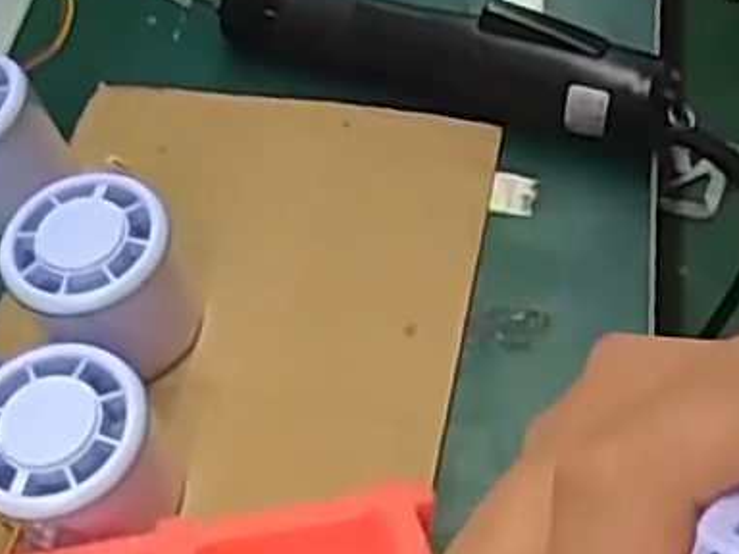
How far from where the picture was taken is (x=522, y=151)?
48.1 centimetres

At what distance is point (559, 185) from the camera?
474 mm

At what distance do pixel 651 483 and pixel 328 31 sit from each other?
0.371 meters

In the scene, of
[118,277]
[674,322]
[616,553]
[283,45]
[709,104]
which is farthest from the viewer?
[709,104]

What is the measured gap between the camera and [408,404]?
0.427 metres

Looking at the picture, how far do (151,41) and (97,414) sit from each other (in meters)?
0.231

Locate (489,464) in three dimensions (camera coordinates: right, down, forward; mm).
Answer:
(42, 66, 422)

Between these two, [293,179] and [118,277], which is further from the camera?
[293,179]

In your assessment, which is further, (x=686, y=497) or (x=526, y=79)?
(x=526, y=79)

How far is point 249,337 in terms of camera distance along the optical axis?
1.467 feet

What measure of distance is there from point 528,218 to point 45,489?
21.2 centimetres

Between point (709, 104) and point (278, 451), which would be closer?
point (278, 451)

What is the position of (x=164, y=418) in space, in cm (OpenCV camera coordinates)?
(-7.4, 5.1, 43.6)

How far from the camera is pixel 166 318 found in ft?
1.469

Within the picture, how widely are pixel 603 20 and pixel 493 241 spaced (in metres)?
0.144

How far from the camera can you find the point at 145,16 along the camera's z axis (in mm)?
543

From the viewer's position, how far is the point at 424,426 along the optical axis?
423 millimetres

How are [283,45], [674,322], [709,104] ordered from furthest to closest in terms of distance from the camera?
1. [709,104]
2. [674,322]
3. [283,45]

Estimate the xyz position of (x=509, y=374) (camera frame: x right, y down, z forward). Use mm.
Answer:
(51, 36, 438)

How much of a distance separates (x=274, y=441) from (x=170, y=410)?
0.041 m

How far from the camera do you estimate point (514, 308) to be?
450mm

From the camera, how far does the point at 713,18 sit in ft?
4.753

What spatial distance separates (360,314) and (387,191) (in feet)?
0.166
